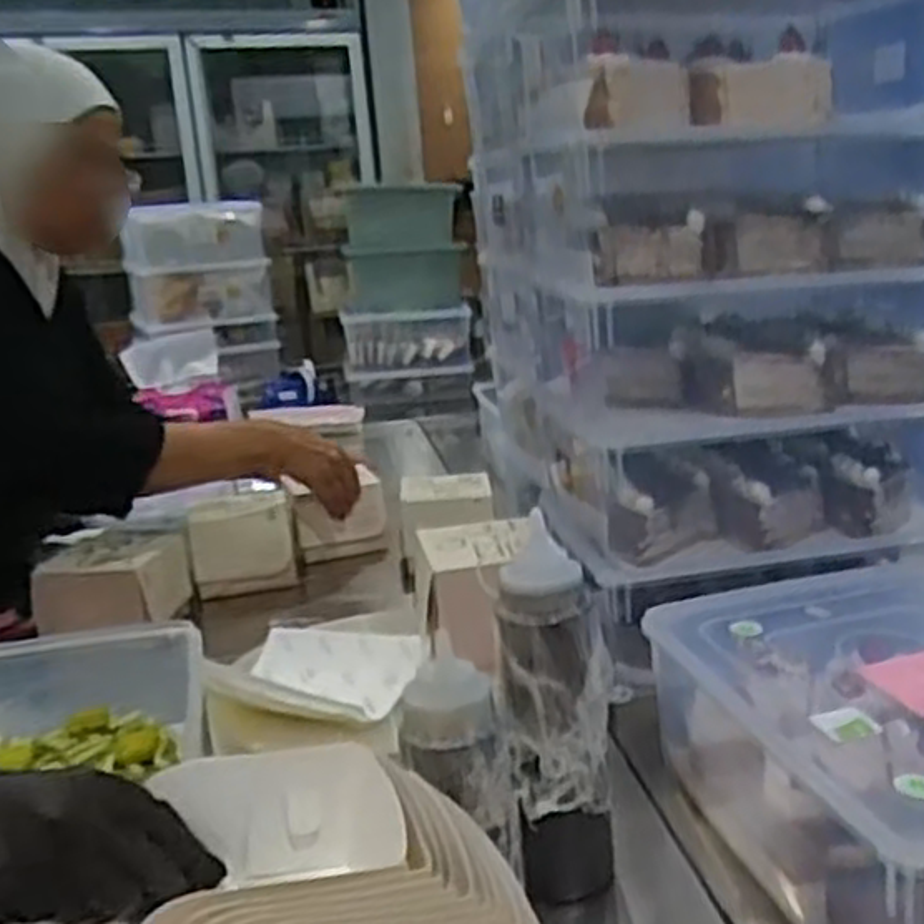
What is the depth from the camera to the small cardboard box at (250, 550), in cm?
130.5
